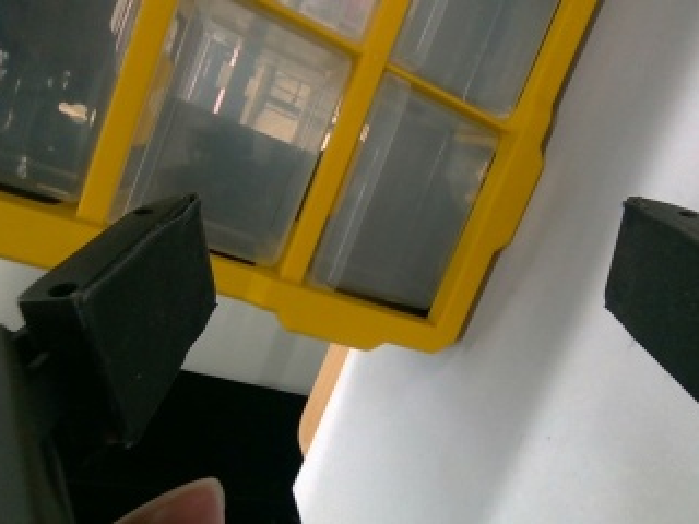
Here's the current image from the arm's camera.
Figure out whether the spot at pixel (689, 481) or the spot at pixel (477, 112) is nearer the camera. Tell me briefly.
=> The spot at pixel (689, 481).
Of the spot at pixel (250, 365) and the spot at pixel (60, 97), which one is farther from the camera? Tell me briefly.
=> That's the spot at pixel (250, 365).
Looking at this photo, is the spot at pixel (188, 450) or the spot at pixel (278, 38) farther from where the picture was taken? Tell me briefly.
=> The spot at pixel (188, 450) is further.
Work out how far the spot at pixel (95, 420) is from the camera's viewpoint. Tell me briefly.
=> Estimated at 74 mm.
